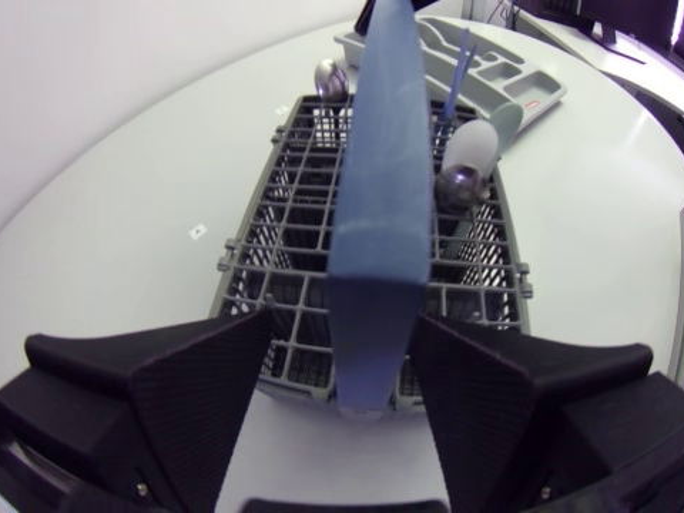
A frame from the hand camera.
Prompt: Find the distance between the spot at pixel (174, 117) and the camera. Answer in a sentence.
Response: The depth of the spot at pixel (174, 117) is 0.461 m.

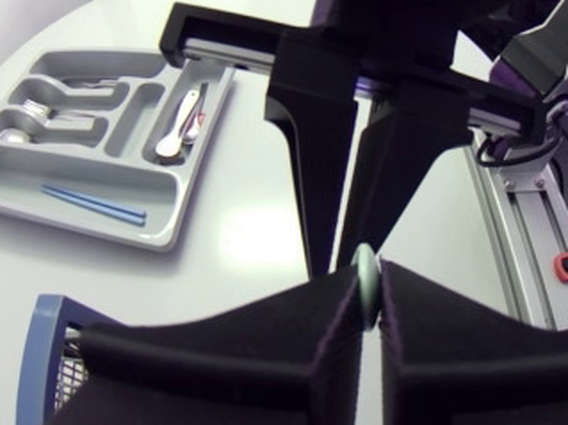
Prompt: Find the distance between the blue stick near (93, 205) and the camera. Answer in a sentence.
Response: The depth of the blue stick near (93, 205) is 0.440 m.

